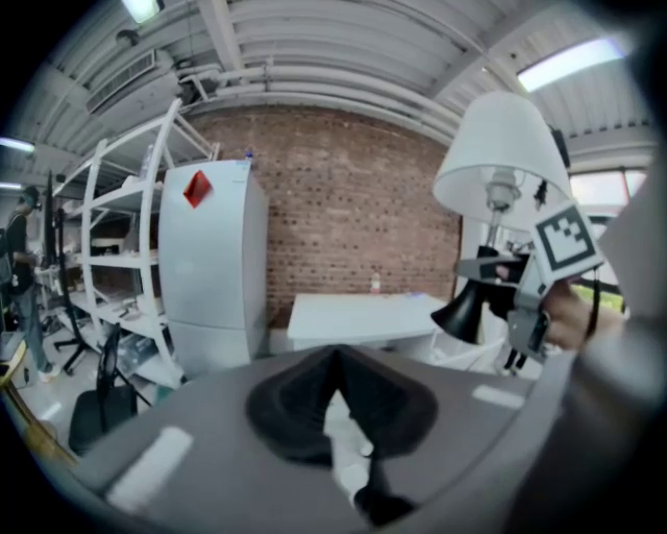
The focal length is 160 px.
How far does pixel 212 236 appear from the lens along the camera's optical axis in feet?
2.048

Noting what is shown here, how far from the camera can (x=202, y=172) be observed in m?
0.564

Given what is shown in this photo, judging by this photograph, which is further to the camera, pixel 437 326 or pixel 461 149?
pixel 437 326

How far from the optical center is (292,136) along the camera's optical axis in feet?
3.751

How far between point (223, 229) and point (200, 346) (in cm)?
67.2

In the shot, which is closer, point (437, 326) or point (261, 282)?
point (437, 326)

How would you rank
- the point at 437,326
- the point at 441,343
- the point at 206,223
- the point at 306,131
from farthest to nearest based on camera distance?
the point at 306,131 > the point at 441,343 > the point at 437,326 > the point at 206,223

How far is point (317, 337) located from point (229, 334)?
0.475 meters

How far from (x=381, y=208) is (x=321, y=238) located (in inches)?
24.82

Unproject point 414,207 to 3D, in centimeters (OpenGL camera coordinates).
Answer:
(80.3, 60.5, -143.2)

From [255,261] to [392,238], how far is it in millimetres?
1184

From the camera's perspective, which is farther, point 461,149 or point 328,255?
point 328,255

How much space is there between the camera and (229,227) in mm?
638

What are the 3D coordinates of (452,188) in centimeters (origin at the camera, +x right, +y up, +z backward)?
(17.2, 11.5, -18.3)

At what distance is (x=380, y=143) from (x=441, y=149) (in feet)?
2.812

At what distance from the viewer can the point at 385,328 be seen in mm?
779

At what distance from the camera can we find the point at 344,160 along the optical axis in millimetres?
1254

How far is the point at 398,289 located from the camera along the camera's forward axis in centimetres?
151.9

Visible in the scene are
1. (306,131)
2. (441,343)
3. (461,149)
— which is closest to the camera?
(461,149)

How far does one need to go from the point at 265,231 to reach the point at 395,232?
3.776 feet

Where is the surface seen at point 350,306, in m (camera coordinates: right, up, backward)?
(0.109, -0.268, -1.048)

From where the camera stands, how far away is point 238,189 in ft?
2.036

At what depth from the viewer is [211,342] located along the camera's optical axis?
68.2cm
